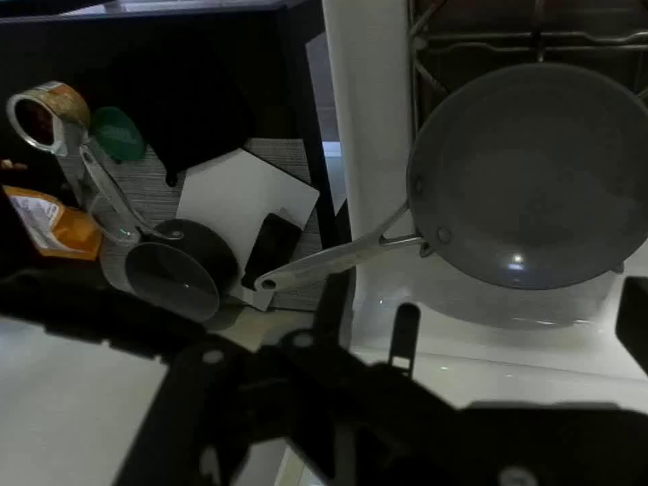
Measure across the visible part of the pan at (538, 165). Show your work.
Actual size ≈ 17.4 cm
Edge pixels: (462, 87), (463, 272)
Size in the image = √((463 − 462)² + (272 − 87)²) = 185 px
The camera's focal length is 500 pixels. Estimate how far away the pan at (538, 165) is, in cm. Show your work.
Distance = focal length × actual size / size in the image = 500 × 17.4 / 185 = 47.0 cm
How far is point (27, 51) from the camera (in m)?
0.606
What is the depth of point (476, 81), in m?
0.399
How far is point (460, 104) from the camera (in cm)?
41.5
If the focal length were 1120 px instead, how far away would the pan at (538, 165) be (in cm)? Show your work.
Distance = focal length × actual size / size in the image = 1120 × 17.4 / 185 = 105.3 cm
